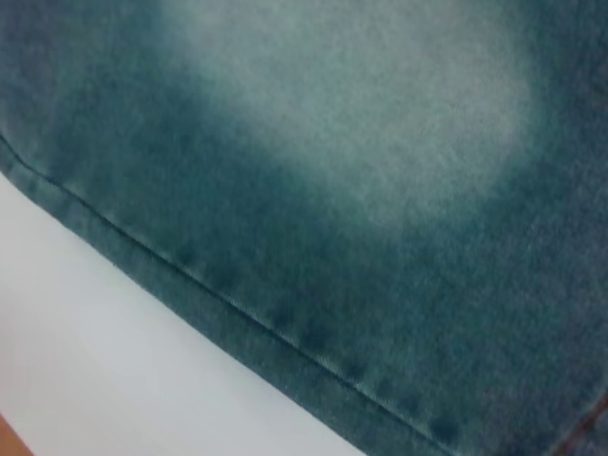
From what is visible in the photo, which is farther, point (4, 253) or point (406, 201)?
point (4, 253)

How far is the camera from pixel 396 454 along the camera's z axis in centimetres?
23.7

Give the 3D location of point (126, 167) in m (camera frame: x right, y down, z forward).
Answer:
(-0.071, -0.024, 0.317)

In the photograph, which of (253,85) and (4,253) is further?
(4,253)

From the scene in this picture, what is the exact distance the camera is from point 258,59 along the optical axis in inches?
11.71

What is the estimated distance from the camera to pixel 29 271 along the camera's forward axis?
346mm

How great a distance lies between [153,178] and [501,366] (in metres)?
0.15

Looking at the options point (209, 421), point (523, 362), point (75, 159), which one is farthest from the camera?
point (75, 159)

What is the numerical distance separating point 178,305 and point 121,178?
0.06m

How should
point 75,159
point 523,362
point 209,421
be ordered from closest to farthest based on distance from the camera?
point 523,362
point 209,421
point 75,159

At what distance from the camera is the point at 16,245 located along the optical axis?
355 millimetres

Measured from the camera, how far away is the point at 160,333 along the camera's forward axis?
300 millimetres

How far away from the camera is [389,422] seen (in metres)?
0.24

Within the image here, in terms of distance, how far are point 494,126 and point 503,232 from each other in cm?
3.4

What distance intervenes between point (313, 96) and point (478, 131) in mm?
64

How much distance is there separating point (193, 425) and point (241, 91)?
0.403 feet

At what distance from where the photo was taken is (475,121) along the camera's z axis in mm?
246

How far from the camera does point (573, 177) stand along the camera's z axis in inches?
8.92

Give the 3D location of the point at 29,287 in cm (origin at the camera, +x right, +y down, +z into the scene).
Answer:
(-11.7, 2.5, 34.4)

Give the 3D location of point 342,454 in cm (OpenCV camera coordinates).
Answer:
(1.2, 7.0, 25.0)

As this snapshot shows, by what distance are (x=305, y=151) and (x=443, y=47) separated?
0.06 meters

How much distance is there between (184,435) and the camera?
285mm

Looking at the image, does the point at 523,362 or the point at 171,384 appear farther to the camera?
the point at 171,384
